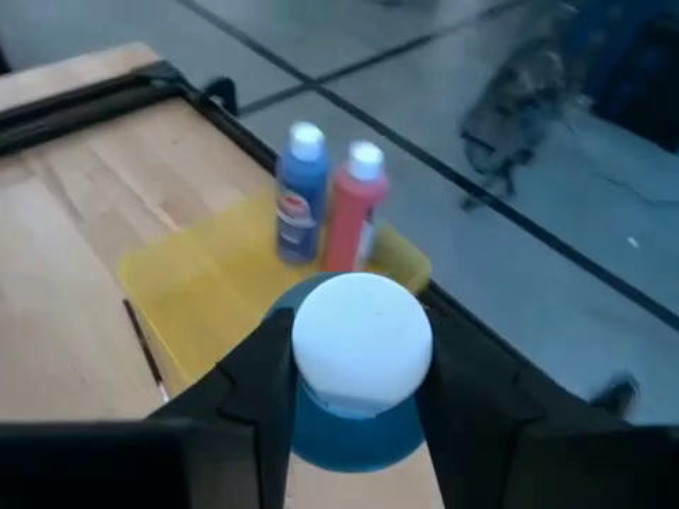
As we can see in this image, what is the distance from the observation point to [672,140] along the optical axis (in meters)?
2.35

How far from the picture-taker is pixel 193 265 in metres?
0.48

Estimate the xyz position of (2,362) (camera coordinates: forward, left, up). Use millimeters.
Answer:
(401, 309, -99)

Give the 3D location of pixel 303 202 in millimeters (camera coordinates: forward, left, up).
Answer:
(446, 36, 50)

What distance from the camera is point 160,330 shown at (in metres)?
0.45

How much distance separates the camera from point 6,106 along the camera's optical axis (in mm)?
630

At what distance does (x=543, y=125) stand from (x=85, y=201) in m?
1.63

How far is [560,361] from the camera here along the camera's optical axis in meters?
1.50

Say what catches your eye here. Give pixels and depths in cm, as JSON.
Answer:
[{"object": "white cap", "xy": [358, 337], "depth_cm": 8.8}, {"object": "red bottle", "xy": [357, 201], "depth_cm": 41.8}, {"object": "blue bottle", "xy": [304, 191], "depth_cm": 43.5}]

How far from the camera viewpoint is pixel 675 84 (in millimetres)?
2227

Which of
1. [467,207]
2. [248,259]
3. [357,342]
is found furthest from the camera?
[467,207]

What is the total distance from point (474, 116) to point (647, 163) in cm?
92.8

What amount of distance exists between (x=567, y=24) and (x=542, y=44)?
80.4cm

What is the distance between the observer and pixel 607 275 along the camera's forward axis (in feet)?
5.81

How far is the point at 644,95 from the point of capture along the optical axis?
2.33 meters

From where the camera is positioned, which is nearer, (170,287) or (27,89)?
(170,287)

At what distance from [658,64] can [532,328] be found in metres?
1.57

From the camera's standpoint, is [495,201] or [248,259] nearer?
[248,259]
